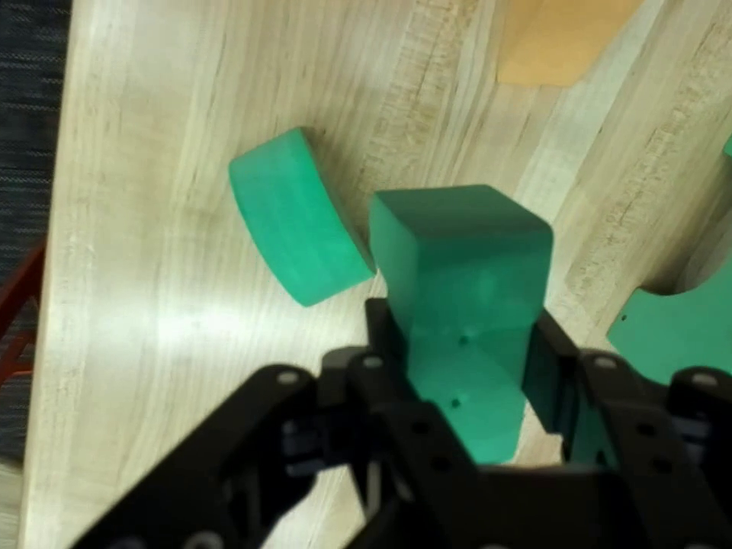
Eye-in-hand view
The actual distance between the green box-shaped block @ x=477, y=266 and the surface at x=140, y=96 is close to 17.7 centimetres.
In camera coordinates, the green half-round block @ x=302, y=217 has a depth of 23.0 centimetres.
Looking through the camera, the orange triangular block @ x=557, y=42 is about 23.0 centimetres away.
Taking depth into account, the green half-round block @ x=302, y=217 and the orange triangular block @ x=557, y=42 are 12.6 centimetres apart.
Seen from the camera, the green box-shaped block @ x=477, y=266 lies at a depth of 13.7 centimetres.
